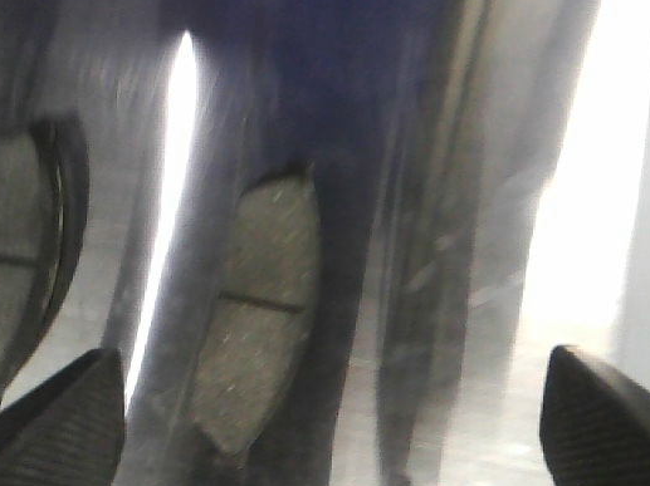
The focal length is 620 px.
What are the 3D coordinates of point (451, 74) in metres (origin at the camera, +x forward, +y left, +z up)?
(0.257, -0.053, 0.071)

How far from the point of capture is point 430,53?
259mm

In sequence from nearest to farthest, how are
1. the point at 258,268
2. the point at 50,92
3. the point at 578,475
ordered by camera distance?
the point at 578,475 → the point at 258,268 → the point at 50,92

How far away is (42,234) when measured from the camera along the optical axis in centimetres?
23.8

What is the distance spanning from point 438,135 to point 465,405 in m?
0.110

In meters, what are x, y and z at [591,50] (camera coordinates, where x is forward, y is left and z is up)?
(0.257, -0.112, 0.081)

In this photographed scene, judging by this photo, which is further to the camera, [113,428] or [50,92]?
[50,92]

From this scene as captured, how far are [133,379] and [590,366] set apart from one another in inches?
7.35

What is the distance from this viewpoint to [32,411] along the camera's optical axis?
3.49 inches

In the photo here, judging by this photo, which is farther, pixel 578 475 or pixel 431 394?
pixel 431 394

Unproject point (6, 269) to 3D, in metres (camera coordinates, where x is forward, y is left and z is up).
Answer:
(0.237, 0.121, -0.010)

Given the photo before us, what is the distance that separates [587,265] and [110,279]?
19.3 cm

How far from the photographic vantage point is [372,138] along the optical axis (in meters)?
0.255

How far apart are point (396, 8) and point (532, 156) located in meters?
0.085

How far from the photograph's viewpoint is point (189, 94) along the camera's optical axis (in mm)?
258

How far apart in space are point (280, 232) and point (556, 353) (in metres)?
0.136

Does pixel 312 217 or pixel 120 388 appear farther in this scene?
pixel 312 217

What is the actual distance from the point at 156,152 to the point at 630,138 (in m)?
0.195

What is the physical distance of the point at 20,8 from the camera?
264mm

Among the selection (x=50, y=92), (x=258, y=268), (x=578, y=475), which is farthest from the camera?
(x=50, y=92)

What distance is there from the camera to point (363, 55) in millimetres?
260

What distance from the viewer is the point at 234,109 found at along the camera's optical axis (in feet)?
0.842

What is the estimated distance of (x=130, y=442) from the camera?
0.781ft
